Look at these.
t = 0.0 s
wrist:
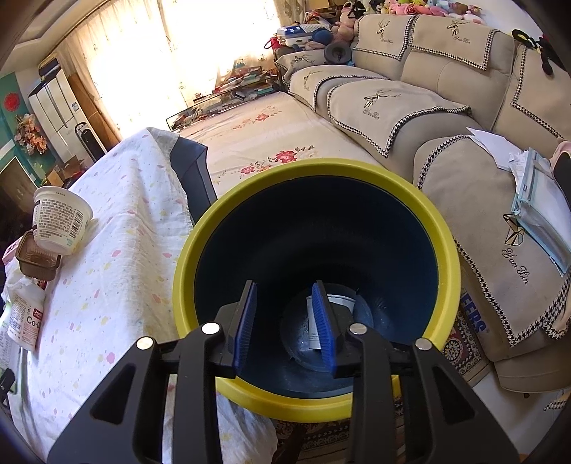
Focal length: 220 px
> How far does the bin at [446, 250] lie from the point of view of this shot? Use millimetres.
130
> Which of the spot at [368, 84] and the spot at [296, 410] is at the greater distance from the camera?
spot at [368, 84]
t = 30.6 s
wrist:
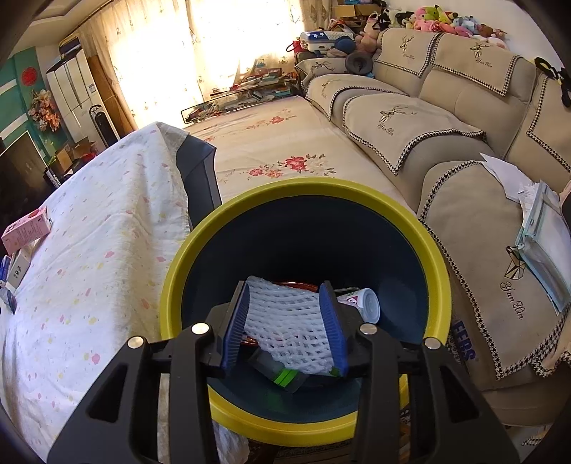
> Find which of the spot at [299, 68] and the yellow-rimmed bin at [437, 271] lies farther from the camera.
spot at [299, 68]
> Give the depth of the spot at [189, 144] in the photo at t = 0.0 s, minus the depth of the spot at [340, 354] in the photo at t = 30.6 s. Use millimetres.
317
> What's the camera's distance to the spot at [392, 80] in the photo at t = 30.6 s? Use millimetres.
1210
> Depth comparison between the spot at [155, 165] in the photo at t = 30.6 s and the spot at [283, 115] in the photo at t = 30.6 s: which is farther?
spot at [283, 115] in the photo at t = 30.6 s
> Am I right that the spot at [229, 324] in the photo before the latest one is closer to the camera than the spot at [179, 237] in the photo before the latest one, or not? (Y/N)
Y
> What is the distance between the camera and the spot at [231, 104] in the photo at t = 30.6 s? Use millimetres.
2020
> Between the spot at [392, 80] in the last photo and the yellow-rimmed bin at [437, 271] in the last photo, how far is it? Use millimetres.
1753
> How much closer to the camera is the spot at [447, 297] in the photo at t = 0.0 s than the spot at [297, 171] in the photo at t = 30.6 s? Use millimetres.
944
